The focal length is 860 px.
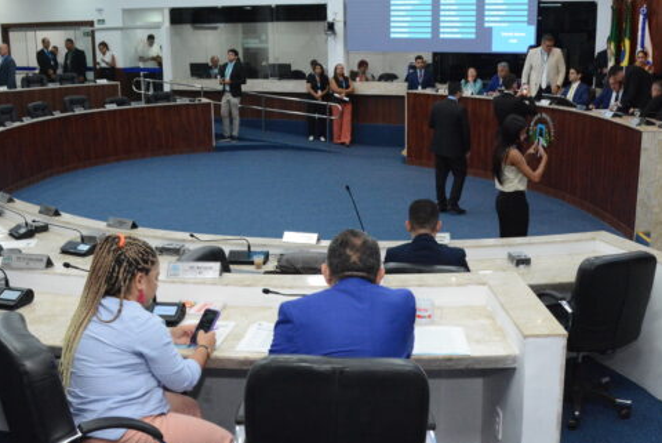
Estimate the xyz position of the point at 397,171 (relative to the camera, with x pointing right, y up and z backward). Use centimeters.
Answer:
(90, 66, -1155)

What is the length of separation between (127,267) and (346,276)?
0.68 metres

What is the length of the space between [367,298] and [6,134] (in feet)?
28.9

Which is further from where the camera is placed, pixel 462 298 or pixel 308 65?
pixel 308 65

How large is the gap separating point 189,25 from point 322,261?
532 inches

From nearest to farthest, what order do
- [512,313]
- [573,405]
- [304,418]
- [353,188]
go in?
[304,418] < [512,313] < [573,405] < [353,188]

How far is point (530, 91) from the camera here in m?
11.9

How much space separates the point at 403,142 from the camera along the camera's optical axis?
1446cm

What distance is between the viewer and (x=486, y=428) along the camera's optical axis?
3342mm

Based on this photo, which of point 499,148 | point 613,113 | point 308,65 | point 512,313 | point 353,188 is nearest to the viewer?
point 512,313

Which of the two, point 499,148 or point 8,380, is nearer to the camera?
point 8,380

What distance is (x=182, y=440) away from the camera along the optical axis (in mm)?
2651

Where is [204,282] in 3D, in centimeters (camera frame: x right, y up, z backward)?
(-52, -25, -352)

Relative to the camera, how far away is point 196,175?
11.4 m

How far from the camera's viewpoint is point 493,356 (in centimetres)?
286

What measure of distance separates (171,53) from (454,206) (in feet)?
31.1

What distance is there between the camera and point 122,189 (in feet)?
34.4

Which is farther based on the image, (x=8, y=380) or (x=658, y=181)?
(x=658, y=181)

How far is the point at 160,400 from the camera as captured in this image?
2.68 meters

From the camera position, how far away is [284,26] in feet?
51.9

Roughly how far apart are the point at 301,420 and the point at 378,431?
204 mm

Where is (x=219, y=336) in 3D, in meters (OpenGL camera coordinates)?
(-0.40, -0.41, -3.07)

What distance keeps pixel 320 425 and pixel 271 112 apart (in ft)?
45.5
